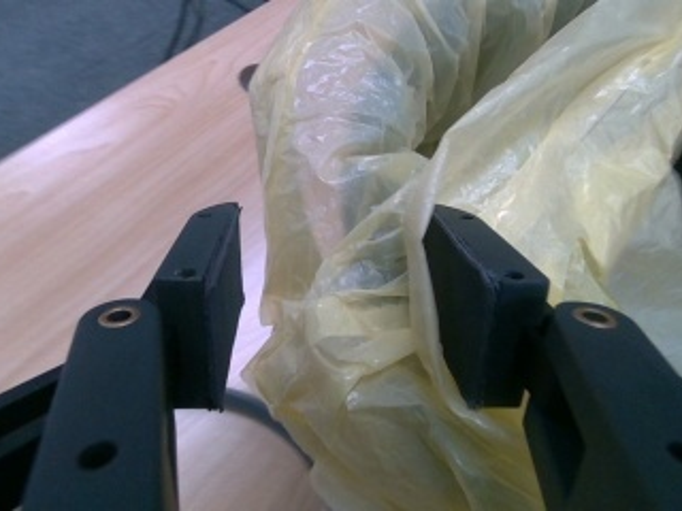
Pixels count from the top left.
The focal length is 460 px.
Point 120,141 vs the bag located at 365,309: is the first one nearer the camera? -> Nope.
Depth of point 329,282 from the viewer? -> 11.8 cm.
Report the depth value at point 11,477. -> 6.4 cm.
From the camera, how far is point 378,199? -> 13.6 cm.
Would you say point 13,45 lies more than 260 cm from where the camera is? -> Nope.
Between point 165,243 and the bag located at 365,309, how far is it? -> 32.1 cm.
